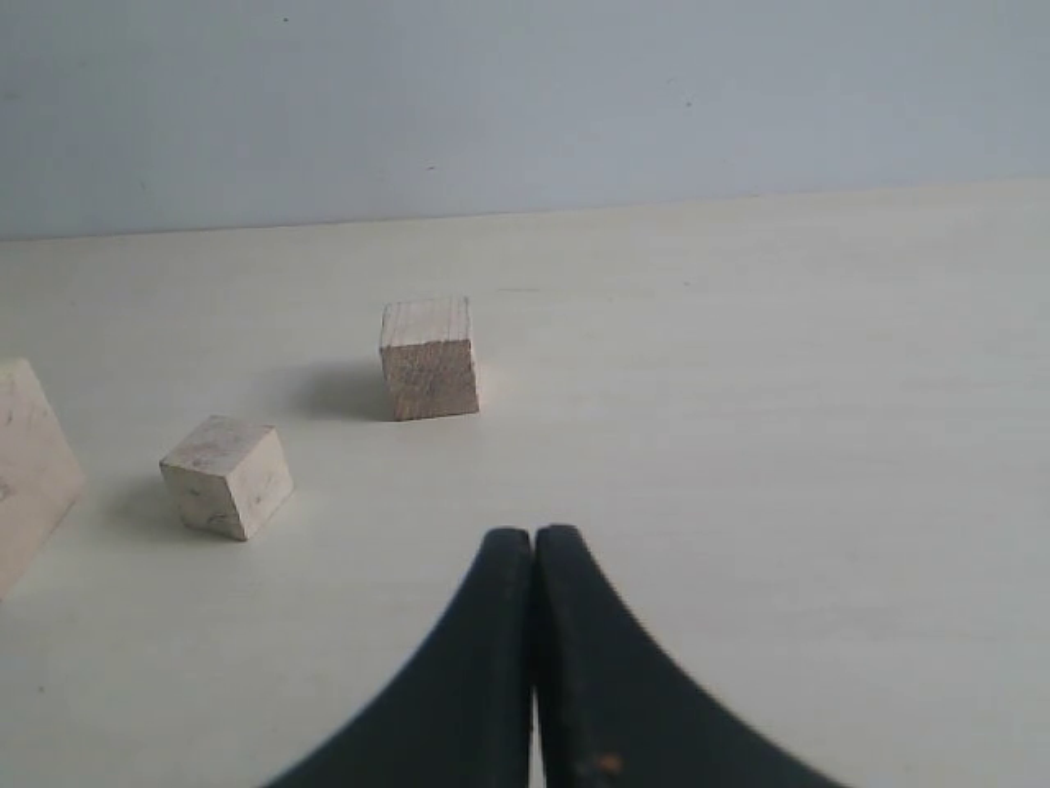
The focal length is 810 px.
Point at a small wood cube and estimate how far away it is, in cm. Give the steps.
Position in the image: (227, 476)
Edge pixels: (183, 519), (276, 433)
Size in pixels = √((276 - 183)² + (519 - 433)²) = 127 px
Actual size ≈ 6.0 cm
Depth = focal length × actual size / size in pixels = 810 × 6.0 / 127 = 38.3 cm
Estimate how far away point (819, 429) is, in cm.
42.0
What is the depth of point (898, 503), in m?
0.37
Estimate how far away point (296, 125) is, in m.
0.67
